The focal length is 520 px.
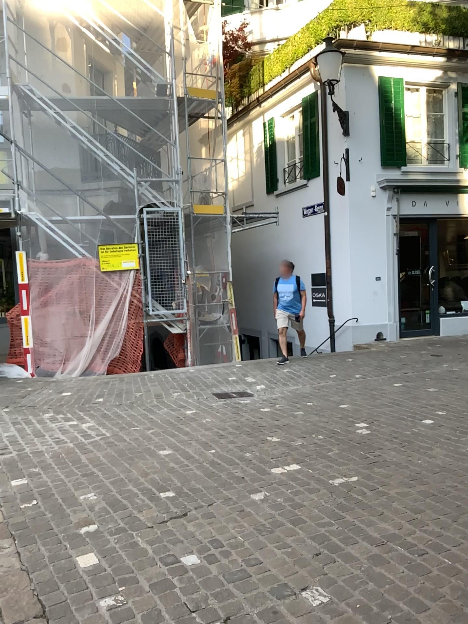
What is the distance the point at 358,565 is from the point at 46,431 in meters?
3.44

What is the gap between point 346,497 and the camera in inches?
122

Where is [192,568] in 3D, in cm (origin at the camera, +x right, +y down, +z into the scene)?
(-19, 122, 241)

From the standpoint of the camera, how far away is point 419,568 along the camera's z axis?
2.30 m

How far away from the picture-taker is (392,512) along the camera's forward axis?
2.88m

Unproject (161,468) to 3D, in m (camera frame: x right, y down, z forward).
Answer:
(-0.52, 1.18, 3.76)

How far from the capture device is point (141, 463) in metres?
3.89

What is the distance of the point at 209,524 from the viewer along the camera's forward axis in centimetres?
284

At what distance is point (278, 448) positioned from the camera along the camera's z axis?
4109mm

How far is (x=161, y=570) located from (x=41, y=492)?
1.36 metres

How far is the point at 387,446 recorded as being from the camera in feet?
13.3

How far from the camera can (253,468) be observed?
368 cm

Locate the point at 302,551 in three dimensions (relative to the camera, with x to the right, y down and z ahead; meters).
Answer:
(0.33, 1.19, 2.51)

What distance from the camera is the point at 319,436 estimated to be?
441 cm
